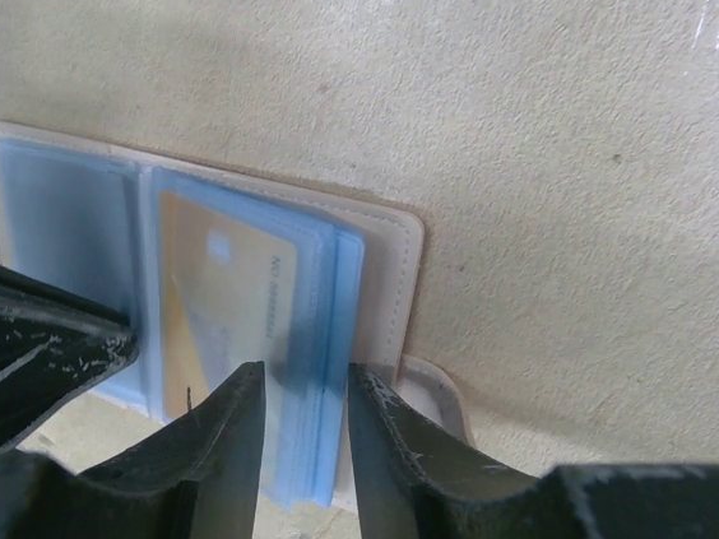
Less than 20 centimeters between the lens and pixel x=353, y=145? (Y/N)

Y

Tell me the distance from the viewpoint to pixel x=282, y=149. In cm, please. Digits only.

14.8

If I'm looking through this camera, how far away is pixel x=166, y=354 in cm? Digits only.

18.3

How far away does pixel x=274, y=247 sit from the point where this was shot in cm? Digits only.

14.9

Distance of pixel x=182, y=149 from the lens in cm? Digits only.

15.9

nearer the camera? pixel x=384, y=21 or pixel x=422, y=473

pixel x=422, y=473

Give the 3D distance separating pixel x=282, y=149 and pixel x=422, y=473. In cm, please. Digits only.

9.9

